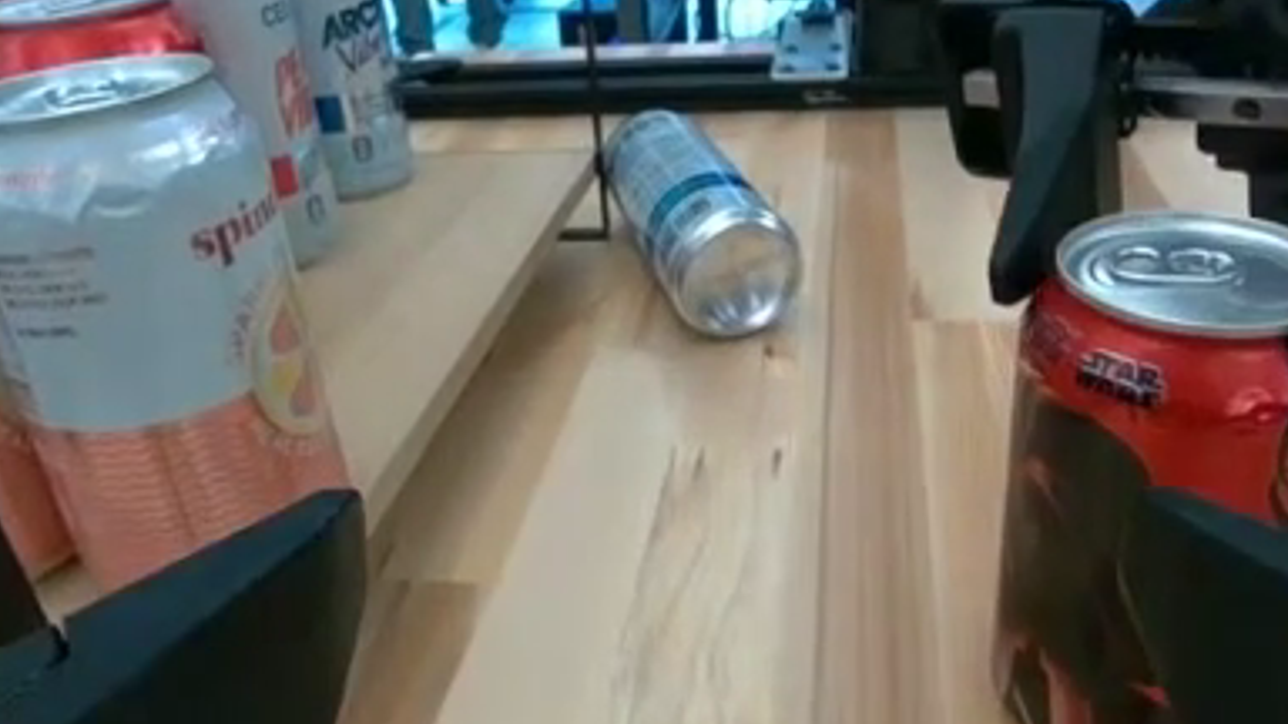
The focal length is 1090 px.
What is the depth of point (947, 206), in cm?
58.3
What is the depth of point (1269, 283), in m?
0.212
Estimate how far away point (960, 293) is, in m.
0.497
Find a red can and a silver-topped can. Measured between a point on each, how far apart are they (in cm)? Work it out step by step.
Red can: pixel (78, 21), depth ≈ 29.7 cm
Silver-topped can: pixel (712, 236), depth ≈ 45.5 cm
Difference in the image plane ≈ 18.9 cm
Depth difference = 45.5 − 29.7 = 15.8 cm
Distance = √(difference in the image plane² + depth difference²) = √(18.9² + 15.8²) = 24.6 cm
